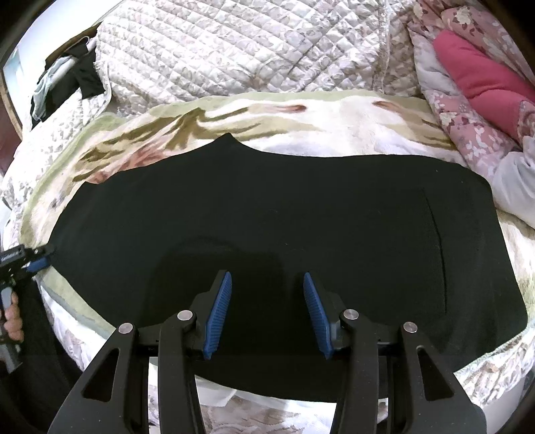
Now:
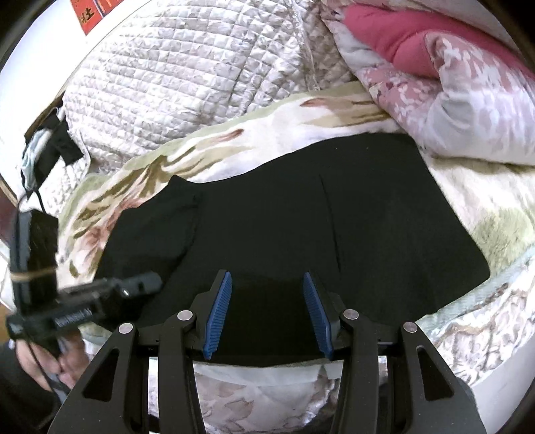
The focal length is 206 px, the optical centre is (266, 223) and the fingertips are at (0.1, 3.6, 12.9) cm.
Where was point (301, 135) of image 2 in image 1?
[383, 137]
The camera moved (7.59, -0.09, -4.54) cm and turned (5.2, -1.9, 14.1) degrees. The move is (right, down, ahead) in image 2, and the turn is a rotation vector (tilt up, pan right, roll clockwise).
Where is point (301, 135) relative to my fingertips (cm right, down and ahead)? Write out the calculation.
In image 1: (383, 137)
Lens distortion: too large to triangulate
Estimated depth ≈ 25.2 cm
Right of the camera ≈ 4.7 cm
Down from the camera ≈ -11.6 cm
Offset = (right, down, depth) - fingertips = (4.7, -11.6, 25.2) - (0.1, 3.6, 12.9) = (4.6, -15.2, 12.3) cm
Would closing now pinch that exact spot? no
